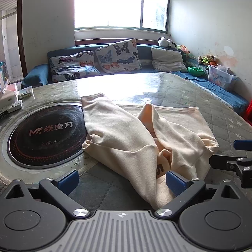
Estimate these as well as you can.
Question: In three-dimensional space, how far apart are the inset hotplate located at (44, 135) and pixel (161, 69)? I need it in metres. Number only.
Answer: 2.082

Question: Which of the inset hotplate located at (44, 135) or pixel (161, 69) is the shorter distance from the camera?
Answer: inset hotplate located at (44, 135)

Question: What is the depth value of pixel (170, 55)? I need it in metres. Number only.
Answer: 2.062

Question: Which of pixel (133, 105) or pixel (14, 191) is the shorter distance from the camera?
Answer: pixel (14, 191)

Question: If I'm looking through this camera, how far away is pixel (90, 28)? I need it in metres. Number only.
Answer: 2.187

Question: I need to know: is pixel (44, 143) over 0.6 m from the camera? Answer yes or no.
Answer: No.

